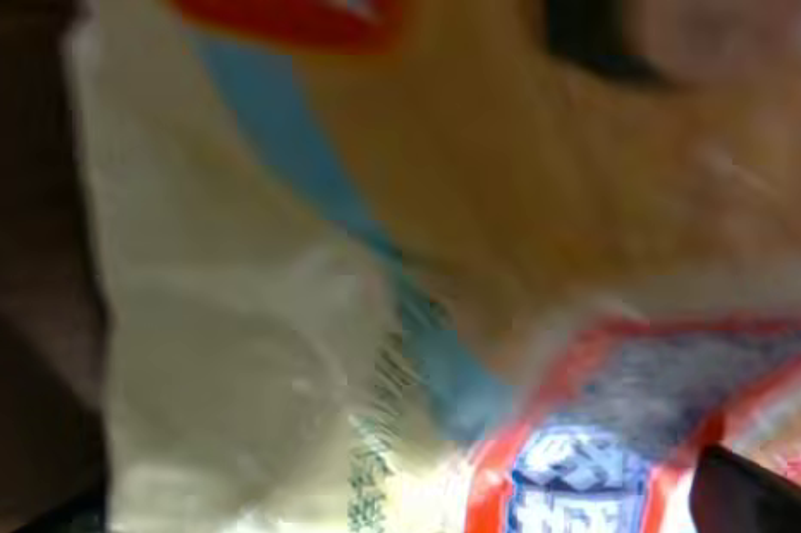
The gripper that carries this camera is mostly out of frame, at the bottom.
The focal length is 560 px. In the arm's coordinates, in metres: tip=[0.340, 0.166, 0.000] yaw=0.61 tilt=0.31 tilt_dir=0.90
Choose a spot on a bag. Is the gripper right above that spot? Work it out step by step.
Bag: pixel (366, 344)
Spot straight below the gripper: (396, 512)
Error right in the image ~ -0.005 m
Error up in the image ~ 0.031 m
Image right, in the arm's axes = (cos(yaw), sin(yaw)) = (cos(0.61), sin(0.61)) = (0.820, 0.573)
Image up, in the arm's axes = (-sin(yaw), cos(yaw)) = (-0.573, 0.820)
Move = error right * image right + error up * image up = -0.005 * (0.820, 0.573) + 0.031 * (-0.573, 0.820) = (-0.022, 0.023) m
Target = tip + move = (0.340, 0.166) + (-0.022, 0.023) = (0.318, 0.189) m
Length of the move = sqrt((-0.022)**2 + 0.023**2) = 0.032 m
Lined up (within 0.02 m)? 0.032 >= 0.02, so no
